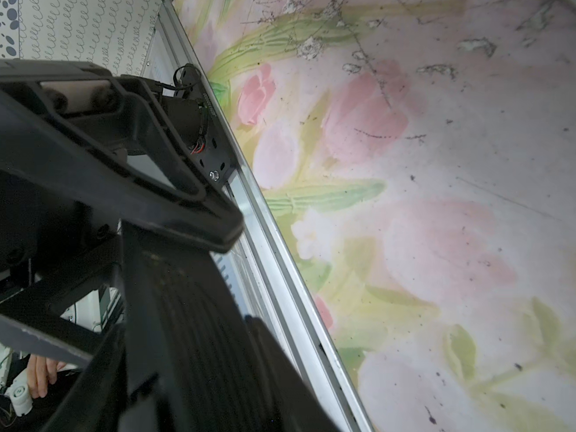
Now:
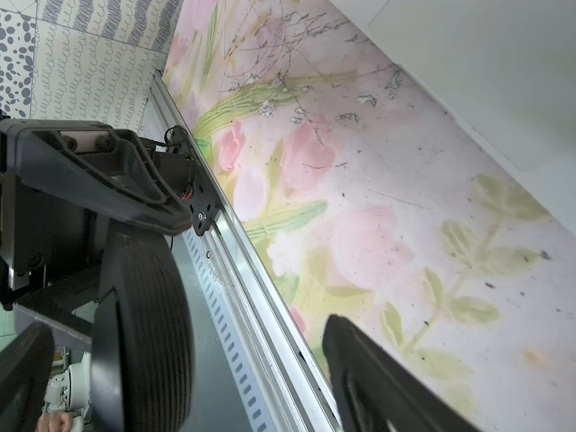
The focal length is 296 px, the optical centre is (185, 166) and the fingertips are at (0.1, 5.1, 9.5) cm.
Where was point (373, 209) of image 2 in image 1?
[457, 204]
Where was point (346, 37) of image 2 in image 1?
out of view
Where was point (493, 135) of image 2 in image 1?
out of view
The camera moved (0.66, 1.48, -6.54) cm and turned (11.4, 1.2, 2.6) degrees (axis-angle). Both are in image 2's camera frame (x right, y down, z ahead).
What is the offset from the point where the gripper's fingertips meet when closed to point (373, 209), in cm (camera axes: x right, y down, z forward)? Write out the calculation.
Match in image 1: (457, 204)
Lens distortion: small
Without the rotation = (457, 204) rotated by (-11.4, -1.2, -2.6) degrees = (460, 252)
Parallax in x = 460 - 373 = 87 px
Pixels from centre = 460 - 185 = 275 px
Depth = (focal length * move right - pixels from centre * move ahead) / parallax = (296 * 0.66 - 275 * (-6.54)) / 87 = (195.36 - (-1798.5)) / 87 = 1993.86 / 87 = 22.9 cm
Right of the camera: about 14.5 cm
Down from the camera: about 3.1 cm
From the fingertips = (right, down, depth) - fingertips = (14.5, 3.1, 22.9) - (0.1, 5.1, 9.5) = (14.4, -2.0, 13.4) cm
Between the fingers? no
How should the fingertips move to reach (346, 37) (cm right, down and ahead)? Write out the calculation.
Match in image 1: out of view, so can't triangulate
Depth by eye: about 25.7 cm
Right of the camera: about 14.1 cm
Down from the camera: about -10.5 cm
From the fingertips = (right, down, depth) - fingertips = (14.1, -10.5, 25.7) - (0.1, 5.1, 9.5) = (14.0, -15.6, 16.2) cm
Between the fingers? no
